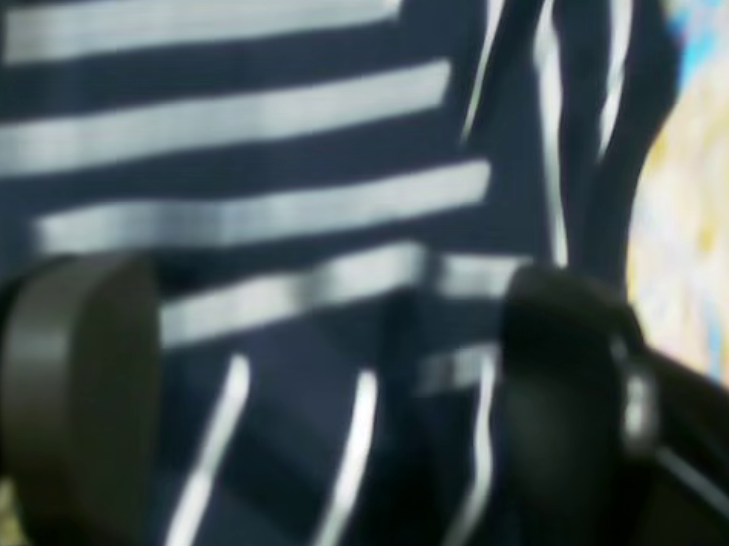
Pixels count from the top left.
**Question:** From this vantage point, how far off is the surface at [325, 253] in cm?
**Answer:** That's 19.3 centimeters.

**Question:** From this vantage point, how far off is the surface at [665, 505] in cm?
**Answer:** That's 8.0 centimeters.

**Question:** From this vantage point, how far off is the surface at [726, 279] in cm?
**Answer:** That's 27.0 centimeters.

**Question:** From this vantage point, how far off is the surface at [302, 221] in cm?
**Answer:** That's 19.3 centimeters.

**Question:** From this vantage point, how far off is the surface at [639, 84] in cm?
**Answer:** That's 26.6 centimeters.

